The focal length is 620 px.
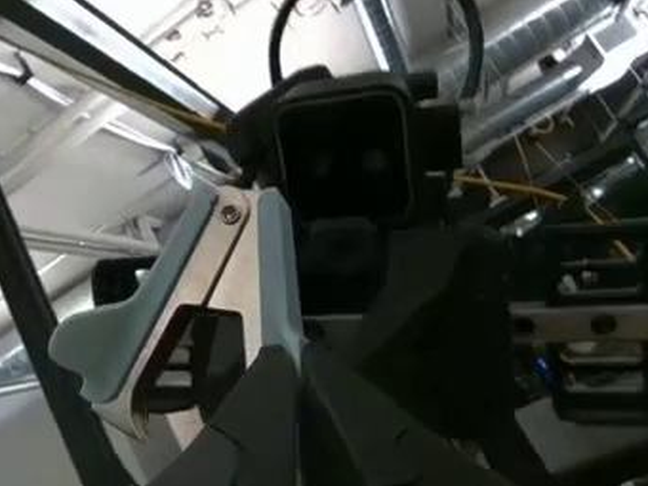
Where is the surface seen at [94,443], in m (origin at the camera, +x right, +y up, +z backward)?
(-0.232, -0.202, -0.591)

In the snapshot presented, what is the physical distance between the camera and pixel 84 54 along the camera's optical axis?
164.5cm

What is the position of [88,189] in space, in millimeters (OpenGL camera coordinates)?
(-1503, 342, -3789)

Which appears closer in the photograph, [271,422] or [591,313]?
[271,422]

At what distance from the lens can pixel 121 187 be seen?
157.70 inches

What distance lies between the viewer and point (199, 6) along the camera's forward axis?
112.30 inches

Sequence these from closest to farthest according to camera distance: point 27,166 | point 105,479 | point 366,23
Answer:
1. point 105,479
2. point 27,166
3. point 366,23

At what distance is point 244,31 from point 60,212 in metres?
1.68

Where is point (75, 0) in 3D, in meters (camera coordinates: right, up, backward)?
(-0.661, 0.644, -1.584)

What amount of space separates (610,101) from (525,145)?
30.97 inches

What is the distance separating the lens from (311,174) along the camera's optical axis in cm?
21.8

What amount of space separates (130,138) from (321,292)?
3621 millimetres

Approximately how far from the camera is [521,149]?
600.7cm

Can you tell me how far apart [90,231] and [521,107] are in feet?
11.94

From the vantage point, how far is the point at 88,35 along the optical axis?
1648 millimetres

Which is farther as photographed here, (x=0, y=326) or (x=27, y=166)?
(x=0, y=326)

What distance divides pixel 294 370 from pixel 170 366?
0.05 metres

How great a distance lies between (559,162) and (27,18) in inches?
209.24

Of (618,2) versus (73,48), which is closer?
(73,48)

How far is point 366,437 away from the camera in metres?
0.07

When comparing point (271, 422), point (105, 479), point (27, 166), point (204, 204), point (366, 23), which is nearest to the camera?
point (271, 422)

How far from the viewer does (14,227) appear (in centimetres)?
66.0

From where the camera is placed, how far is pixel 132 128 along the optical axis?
11.601 feet
